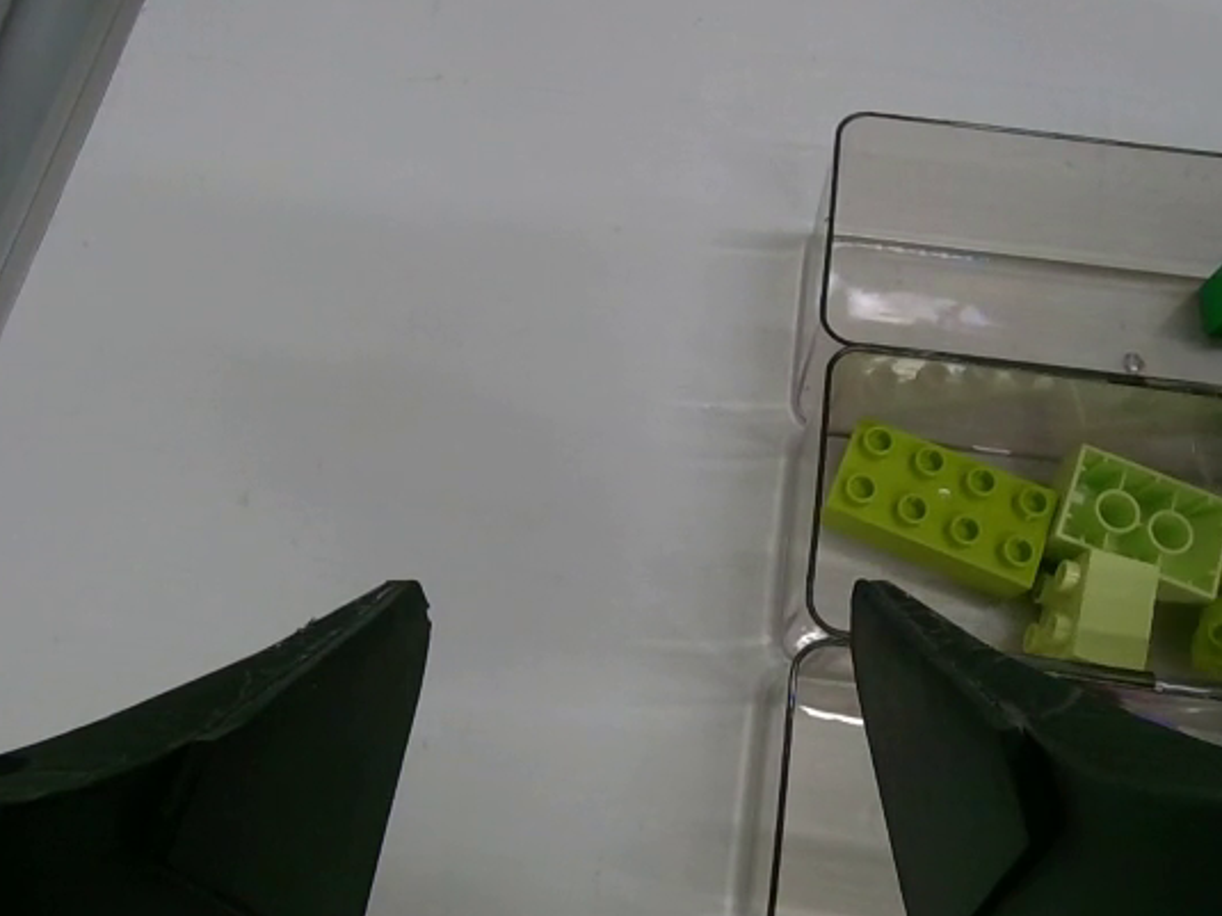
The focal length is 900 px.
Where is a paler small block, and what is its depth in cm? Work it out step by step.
Pixel: (1099, 597)
Edge pixels: (1037, 598), (1152, 616)
Size in the image = √((1152 - 1037)² + (616 - 598)²) = 116 px
Actual size ≈ 3.1 cm
Depth = focal length · actual size / size in the image = 900 · 3.1 / 116 = 24.1 cm
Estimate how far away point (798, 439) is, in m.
0.290
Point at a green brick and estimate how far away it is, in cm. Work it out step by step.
Pixel: (905, 494)
Edge pixels: (838, 469), (1042, 550)
Size in the image = √((1042 - 838)² + (550 - 469)²) = 219 px
Actual size ≈ 6.1 cm
Depth = focal length · actual size / size in the image = 900 · 6.1 / 219 = 25.1 cm
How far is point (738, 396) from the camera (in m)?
0.295
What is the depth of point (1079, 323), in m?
0.303
